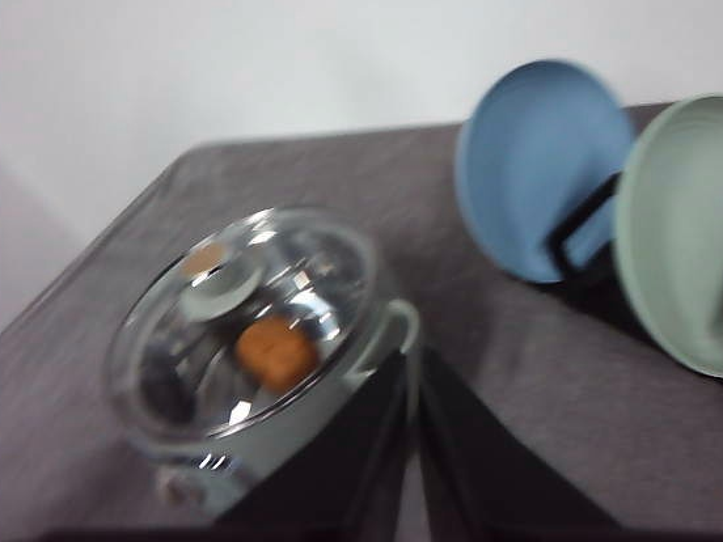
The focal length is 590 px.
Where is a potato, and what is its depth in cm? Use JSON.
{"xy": [275, 352], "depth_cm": 49.1}
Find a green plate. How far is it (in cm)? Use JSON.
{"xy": [707, 229], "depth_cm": 44.7}
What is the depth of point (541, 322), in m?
0.54
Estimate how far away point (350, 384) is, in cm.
41.4
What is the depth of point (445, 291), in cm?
61.4
